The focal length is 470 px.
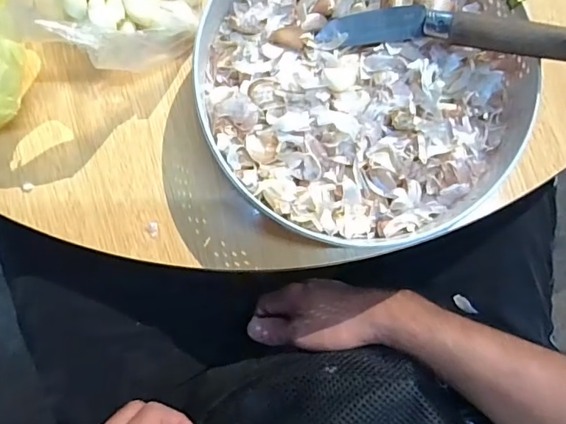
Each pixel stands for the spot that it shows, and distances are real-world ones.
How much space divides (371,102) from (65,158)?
0.800 ft

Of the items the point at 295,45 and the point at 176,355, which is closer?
the point at 295,45

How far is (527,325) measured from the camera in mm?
430

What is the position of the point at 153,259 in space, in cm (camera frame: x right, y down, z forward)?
(-10.1, 3.6, 37.0)

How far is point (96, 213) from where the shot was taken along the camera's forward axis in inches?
14.61

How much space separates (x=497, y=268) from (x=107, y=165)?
348 millimetres

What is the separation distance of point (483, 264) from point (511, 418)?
0.133 meters

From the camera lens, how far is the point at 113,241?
37.0cm

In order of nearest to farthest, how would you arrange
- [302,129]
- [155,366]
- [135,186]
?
[302,129] < [135,186] < [155,366]

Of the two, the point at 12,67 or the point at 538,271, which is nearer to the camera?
the point at 12,67

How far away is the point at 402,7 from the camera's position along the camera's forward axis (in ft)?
1.104

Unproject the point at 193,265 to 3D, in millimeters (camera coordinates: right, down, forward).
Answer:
(-70, 41, 369)

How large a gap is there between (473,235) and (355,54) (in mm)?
199

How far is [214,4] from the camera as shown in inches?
12.53

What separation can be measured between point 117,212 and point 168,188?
0.145ft

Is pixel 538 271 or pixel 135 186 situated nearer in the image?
pixel 135 186

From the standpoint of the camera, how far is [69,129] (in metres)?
0.372

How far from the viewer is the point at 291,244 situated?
0.374 meters

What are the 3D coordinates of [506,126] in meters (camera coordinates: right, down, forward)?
(0.162, -0.062, 0.338)

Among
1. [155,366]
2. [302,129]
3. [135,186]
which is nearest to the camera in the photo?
[302,129]

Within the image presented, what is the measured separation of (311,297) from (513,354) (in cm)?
16.0

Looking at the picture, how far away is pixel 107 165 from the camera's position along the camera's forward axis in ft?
1.218

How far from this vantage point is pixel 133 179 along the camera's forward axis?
371mm
